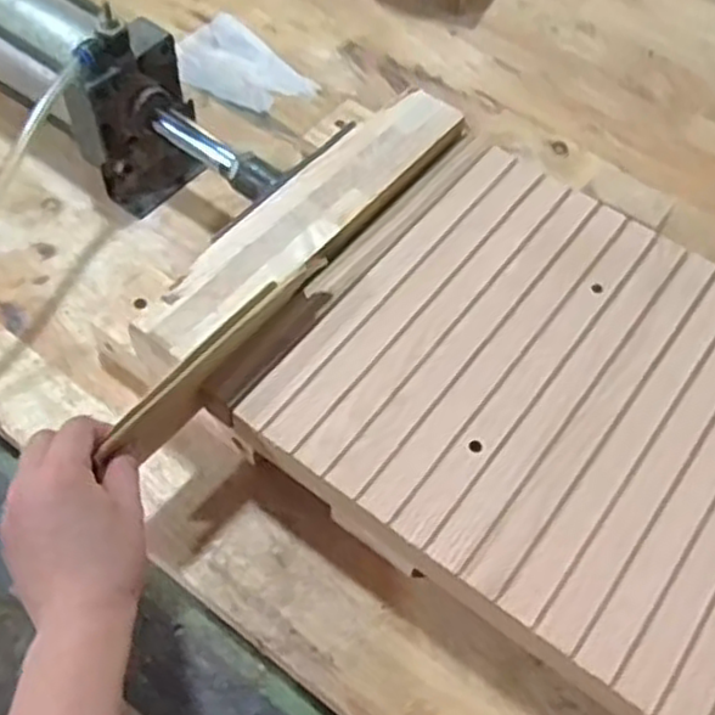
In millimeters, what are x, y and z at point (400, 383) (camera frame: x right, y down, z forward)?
(28, 17, 554)

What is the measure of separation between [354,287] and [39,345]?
9.63 inches

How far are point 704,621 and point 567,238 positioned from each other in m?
0.28

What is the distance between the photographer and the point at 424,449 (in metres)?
0.53

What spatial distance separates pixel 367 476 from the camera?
516mm

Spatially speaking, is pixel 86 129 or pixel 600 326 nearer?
pixel 600 326

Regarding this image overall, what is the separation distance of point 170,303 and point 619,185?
0.36 metres

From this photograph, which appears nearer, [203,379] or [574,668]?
[574,668]

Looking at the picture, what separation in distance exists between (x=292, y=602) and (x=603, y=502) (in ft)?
0.67

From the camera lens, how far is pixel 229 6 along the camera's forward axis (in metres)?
0.87

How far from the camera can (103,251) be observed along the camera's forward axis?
68.8 centimetres

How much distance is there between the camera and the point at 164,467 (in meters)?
0.59

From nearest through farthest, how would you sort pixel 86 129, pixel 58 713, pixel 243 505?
1. pixel 58 713
2. pixel 243 505
3. pixel 86 129

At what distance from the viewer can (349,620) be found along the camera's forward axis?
0.54 metres

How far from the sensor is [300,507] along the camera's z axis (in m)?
0.57

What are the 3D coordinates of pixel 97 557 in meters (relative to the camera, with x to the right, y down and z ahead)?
(-0.131, 0.101, 0.423)

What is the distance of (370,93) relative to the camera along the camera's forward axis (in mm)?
809

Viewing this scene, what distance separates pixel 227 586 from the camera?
54.2 cm

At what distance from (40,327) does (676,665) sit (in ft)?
1.62

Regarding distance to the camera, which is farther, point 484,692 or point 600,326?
point 600,326

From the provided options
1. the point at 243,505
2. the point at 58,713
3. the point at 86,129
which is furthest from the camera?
the point at 86,129

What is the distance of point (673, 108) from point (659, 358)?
1.176ft

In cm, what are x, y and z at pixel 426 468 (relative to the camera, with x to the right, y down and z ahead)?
(4.2, 6.9, 52.1)
